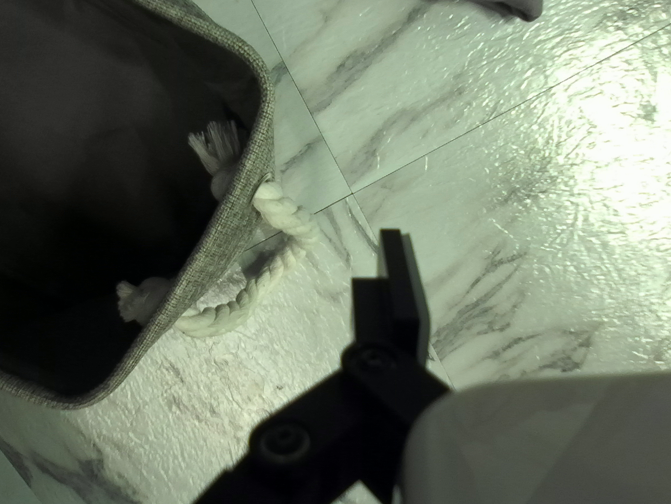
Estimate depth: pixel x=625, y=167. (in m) ~0.378 m
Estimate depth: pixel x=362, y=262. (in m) ~0.384 m
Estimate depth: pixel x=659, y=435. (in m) ~0.069 m
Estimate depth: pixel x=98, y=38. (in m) ~0.340 m
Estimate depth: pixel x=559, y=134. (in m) ~0.372 m
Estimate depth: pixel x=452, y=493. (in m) ~0.064 m
